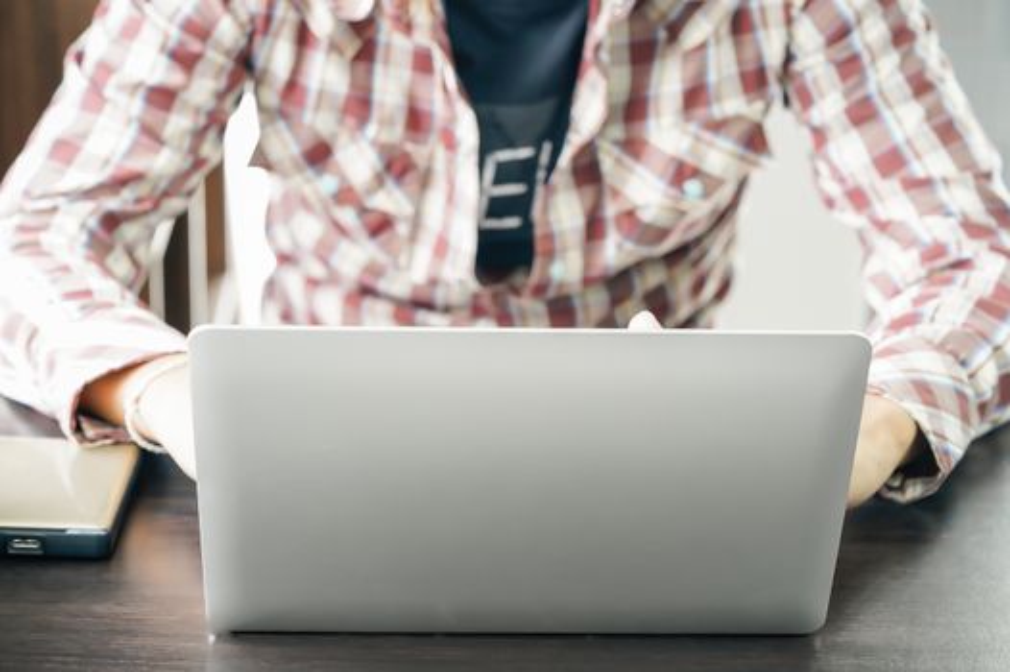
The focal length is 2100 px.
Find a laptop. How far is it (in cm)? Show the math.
Location: (525, 477)
Opposite edges: (202, 477), (847, 477)
Size in the image = 847 − 202 = 645 px
Real size ≈ 31.0 cm
Distance = focal length × real size / size in the image = 2100 × 31.0 / 645 = 100.9 cm
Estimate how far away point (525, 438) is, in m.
1.000
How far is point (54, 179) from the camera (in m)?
1.452
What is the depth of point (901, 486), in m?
1.235
